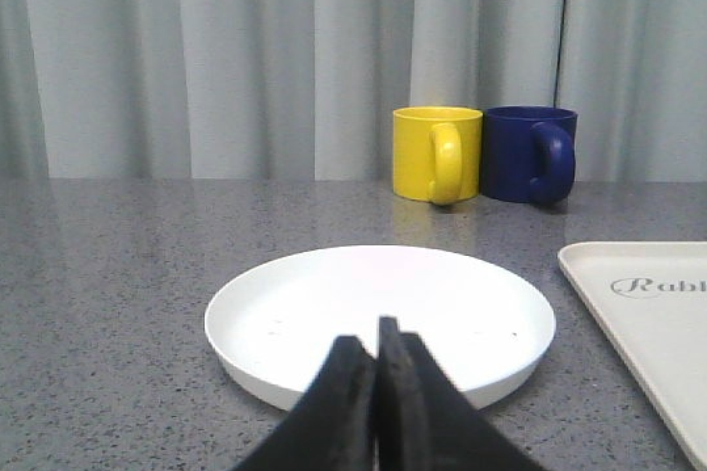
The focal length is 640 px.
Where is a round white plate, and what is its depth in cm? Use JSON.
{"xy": [484, 323], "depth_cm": 36.7}
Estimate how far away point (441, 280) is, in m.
0.416
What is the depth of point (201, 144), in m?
0.700
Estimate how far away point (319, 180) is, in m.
0.705
